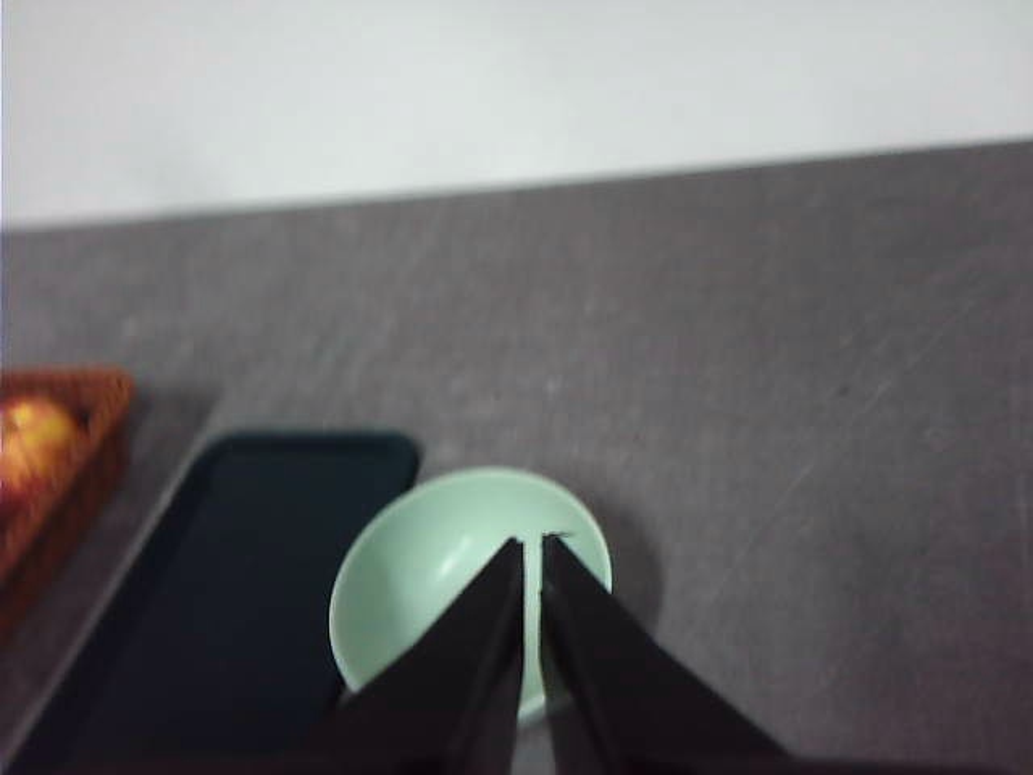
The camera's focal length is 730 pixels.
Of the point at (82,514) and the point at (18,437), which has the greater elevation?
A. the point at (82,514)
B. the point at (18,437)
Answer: B
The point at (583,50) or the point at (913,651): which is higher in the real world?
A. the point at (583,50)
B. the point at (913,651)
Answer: A
